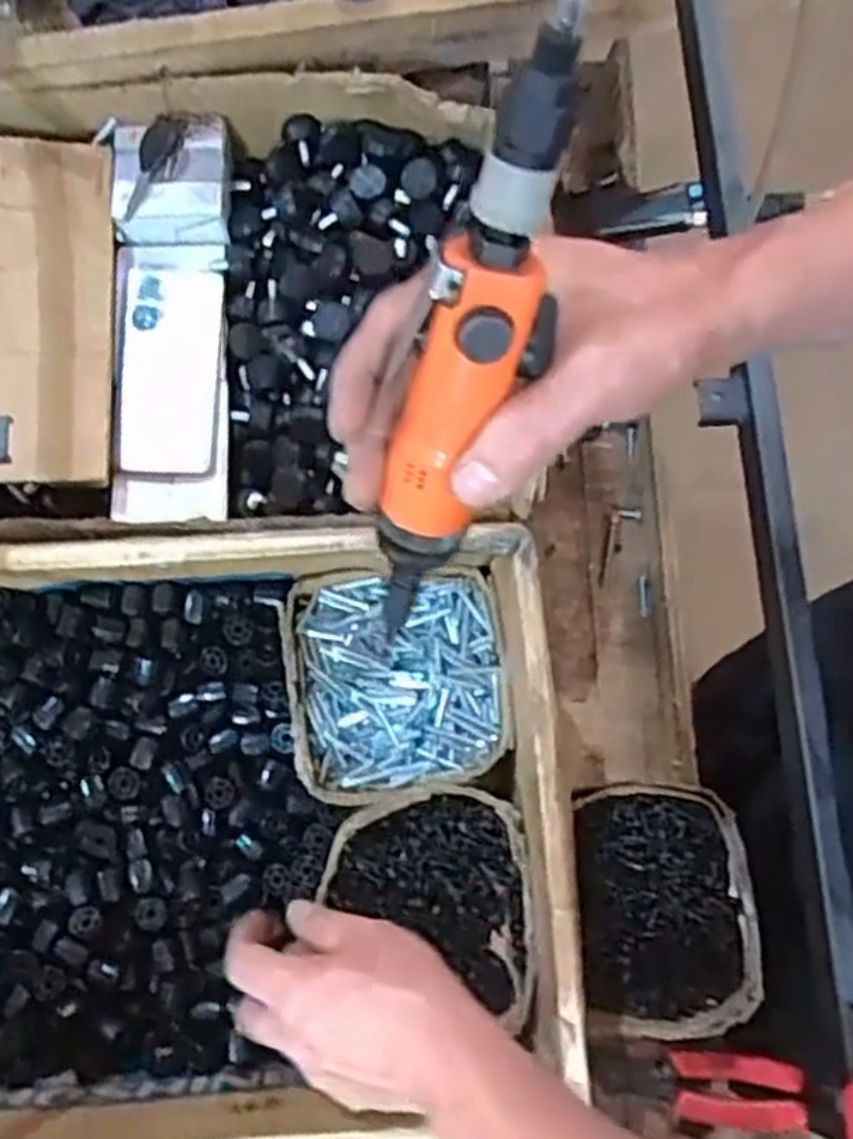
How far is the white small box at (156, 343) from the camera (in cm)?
72.2
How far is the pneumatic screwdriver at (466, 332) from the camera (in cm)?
36.1
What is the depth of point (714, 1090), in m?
0.681
